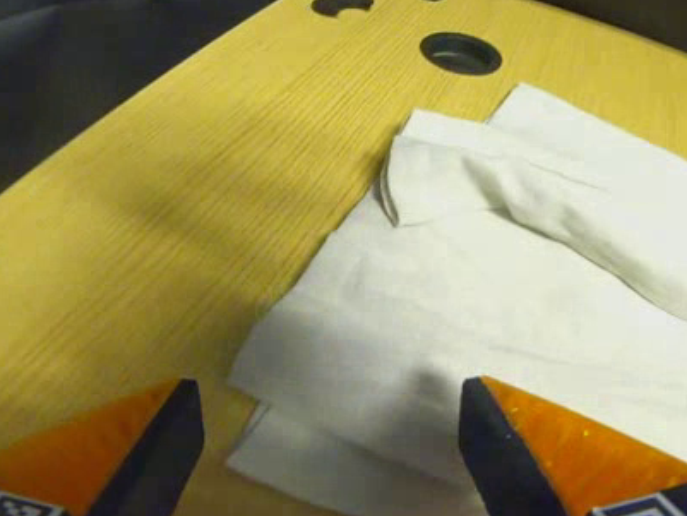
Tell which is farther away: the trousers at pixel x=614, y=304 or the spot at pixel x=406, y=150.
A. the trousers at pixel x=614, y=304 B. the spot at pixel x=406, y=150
B.
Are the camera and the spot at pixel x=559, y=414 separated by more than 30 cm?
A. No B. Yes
A.
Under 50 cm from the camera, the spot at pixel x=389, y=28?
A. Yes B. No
A.
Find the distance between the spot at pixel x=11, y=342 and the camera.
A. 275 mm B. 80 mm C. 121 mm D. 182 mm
D.
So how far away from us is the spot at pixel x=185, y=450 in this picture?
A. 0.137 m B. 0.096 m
A.
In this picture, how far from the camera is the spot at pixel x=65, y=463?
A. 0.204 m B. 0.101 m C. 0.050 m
B.
